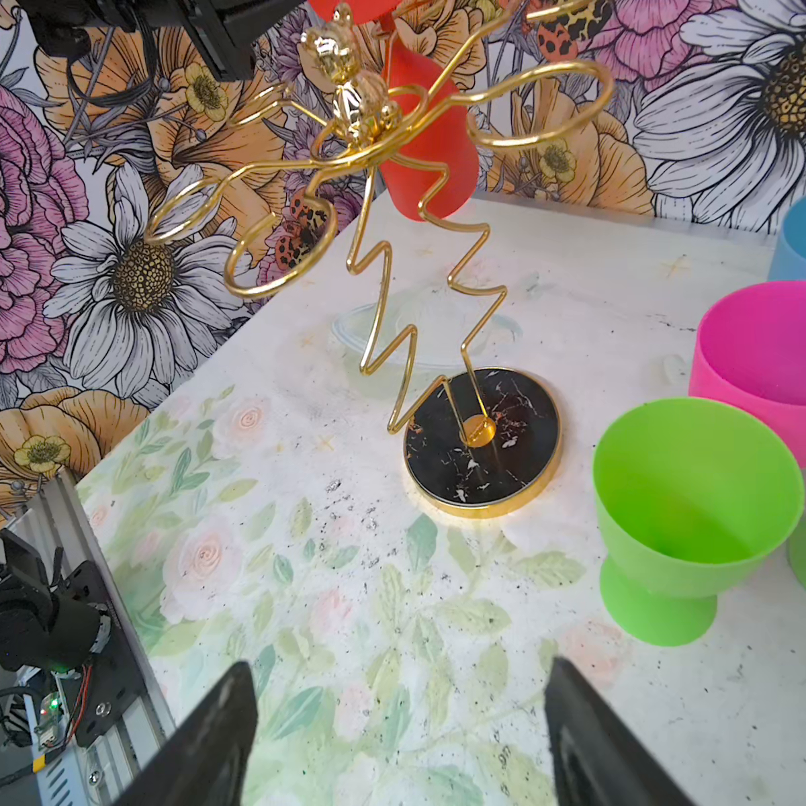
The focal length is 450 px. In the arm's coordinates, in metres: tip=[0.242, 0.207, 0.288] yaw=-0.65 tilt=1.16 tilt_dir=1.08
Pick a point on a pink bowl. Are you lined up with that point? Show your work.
Pink bowl: pixel (803, 350)
Going straight down, the gripper lands at: (537, 764)
Error right in the picture: about 0.198 m
Error up in the picture: about 0.174 m
Picture right, in the arm's axes = (cos(yaw), sin(yaw)) = (cos(-0.65), sin(-0.65)) = (0.796, -0.605)
Picture up, in the arm's axes = (-sin(yaw), cos(yaw)) = (0.605, 0.796)
Move = error right * picture right + error up * picture up = 0.198 * (0.796, -0.605) + 0.174 * (0.605, 0.796) = (0.263, 0.019) m
Target = tip + move = (0.242, 0.207) + (0.263, 0.019) = (0.505, 0.226) m
Length of the move = sqrt(0.263^2 + 0.019^2) = 0.264 m
Lined up (within 0.02 m)? 0.264 >= 0.02, so no
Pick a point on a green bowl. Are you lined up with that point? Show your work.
Green bowl: pixel (700, 491)
Going straight down, the gripper lands at: (537, 764)
Error right in the picture: about 0.125 m
Error up in the picture: about 0.114 m
Picture right, in the arm's axes = (cos(yaw), sin(yaw)) = (cos(-0.65), sin(-0.65)) = (0.796, -0.605)
Picture up, in the arm's axes = (-sin(yaw), cos(yaw)) = (0.605, 0.796)
Move = error right * picture right + error up * picture up = 0.125 * (0.796, -0.605) + 0.114 * (0.605, 0.796) = (0.168, 0.015) m
Target = tip + move = (0.242, 0.207) + (0.168, 0.015) = (0.410, 0.222) m
Length of the move = sqrt(0.168^2 + 0.015^2) = 0.169 m
Lined up (within 0.02 m)? 0.169 >= 0.02, so no
